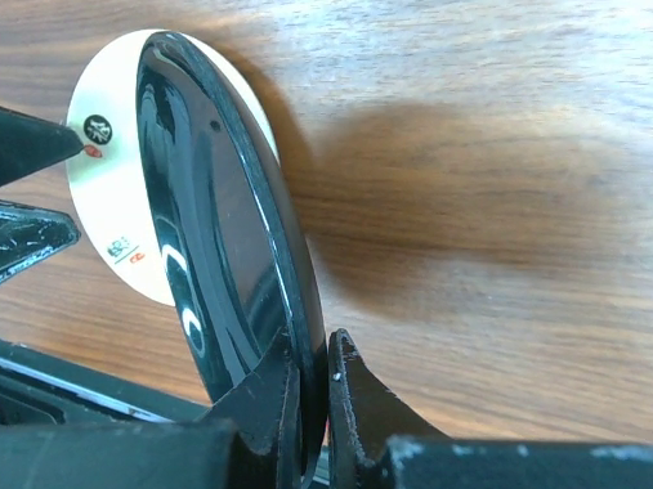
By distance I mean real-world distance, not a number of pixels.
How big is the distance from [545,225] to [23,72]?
332 millimetres

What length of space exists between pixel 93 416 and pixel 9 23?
28.7 cm

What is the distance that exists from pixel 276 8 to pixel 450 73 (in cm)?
9.2

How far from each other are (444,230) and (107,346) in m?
0.266

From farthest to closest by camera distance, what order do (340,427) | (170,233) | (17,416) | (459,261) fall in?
(17,416) → (459,261) → (170,233) → (340,427)

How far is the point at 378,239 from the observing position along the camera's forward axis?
25.6 cm

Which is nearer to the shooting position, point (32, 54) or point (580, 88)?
point (580, 88)

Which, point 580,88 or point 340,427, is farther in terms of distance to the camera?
point 580,88

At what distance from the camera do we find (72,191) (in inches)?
12.45

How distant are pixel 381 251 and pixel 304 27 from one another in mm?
114

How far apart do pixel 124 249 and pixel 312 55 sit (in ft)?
0.552

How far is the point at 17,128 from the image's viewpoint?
0.851ft

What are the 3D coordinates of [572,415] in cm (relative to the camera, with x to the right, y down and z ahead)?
(11.7, 8.1, 23.5)

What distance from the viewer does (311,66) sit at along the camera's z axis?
25.0cm

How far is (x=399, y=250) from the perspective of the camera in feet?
0.829

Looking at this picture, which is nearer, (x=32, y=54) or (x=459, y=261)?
(x=459, y=261)

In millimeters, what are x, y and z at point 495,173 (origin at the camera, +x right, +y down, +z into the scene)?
(74, -31, 225)

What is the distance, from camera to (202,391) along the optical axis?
0.336 metres

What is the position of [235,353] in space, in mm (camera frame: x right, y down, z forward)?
(-34, 40, 184)

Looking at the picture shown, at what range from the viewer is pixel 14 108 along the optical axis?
0.347 metres

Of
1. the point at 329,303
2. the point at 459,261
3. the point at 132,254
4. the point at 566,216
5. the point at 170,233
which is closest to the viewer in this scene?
the point at 170,233

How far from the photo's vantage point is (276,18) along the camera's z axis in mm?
252

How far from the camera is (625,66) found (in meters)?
0.196
